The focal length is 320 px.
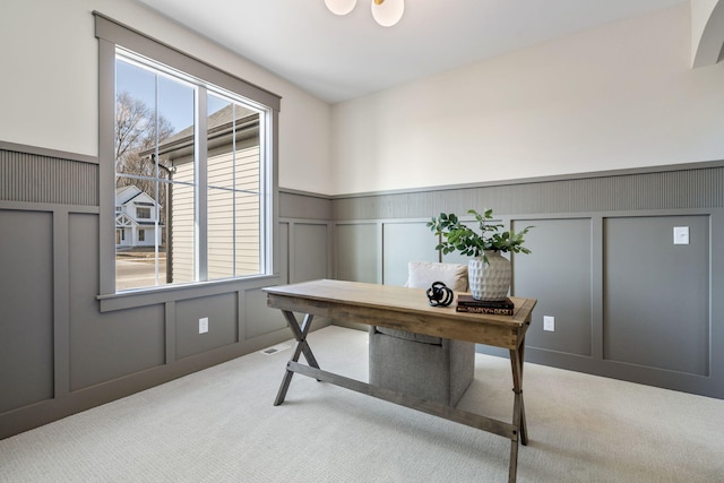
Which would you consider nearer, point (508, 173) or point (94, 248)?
point (94, 248)

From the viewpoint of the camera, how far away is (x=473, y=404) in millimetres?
2145

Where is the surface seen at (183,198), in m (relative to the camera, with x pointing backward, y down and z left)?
(-2.74, -0.37, 1.52)

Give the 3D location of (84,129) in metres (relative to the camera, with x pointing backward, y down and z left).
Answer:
(-2.09, -0.73, 1.81)

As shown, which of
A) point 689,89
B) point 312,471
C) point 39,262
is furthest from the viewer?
point 689,89

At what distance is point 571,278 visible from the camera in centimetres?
270

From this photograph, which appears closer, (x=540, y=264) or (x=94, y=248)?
(x=94, y=248)

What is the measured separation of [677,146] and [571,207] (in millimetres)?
762

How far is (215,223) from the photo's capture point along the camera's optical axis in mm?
2949

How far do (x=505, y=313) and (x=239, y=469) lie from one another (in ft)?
4.79

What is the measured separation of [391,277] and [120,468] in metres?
2.67

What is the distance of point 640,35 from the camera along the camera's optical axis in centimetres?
243

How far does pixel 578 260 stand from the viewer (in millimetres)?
2672

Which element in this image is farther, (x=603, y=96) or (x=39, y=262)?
(x=603, y=96)

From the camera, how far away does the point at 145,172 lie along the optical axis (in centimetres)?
248

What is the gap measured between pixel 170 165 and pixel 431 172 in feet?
8.04

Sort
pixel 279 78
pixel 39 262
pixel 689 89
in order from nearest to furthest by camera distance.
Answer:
pixel 39 262 < pixel 689 89 < pixel 279 78

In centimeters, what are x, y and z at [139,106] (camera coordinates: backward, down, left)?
(-242, -102, 168)

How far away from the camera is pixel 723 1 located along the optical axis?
1700 mm

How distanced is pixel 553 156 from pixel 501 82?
0.86 m

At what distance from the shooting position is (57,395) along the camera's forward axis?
197 centimetres

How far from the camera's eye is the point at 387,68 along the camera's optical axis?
3221 millimetres

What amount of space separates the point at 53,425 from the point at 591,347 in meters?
3.79
